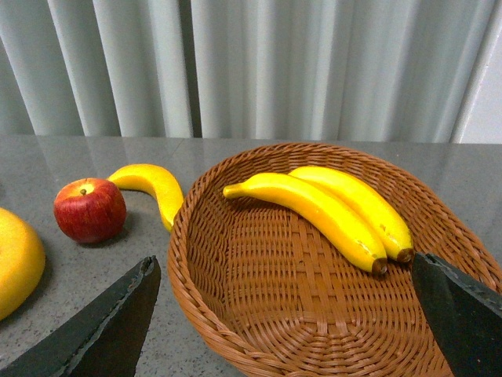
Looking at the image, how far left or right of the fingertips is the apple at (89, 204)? Left by 177 mm.
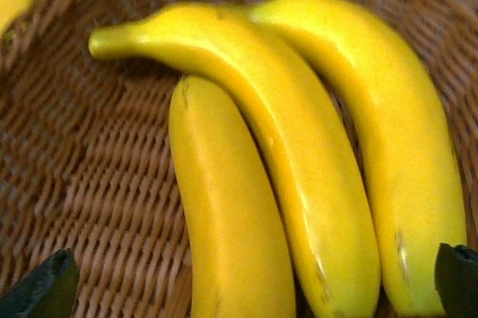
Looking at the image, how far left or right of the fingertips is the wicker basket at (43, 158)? Left by 90 mm.
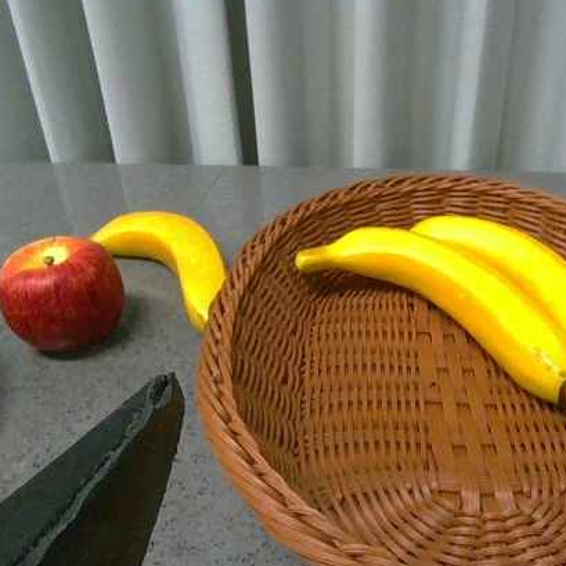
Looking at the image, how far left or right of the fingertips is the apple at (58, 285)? Left by 177 mm.
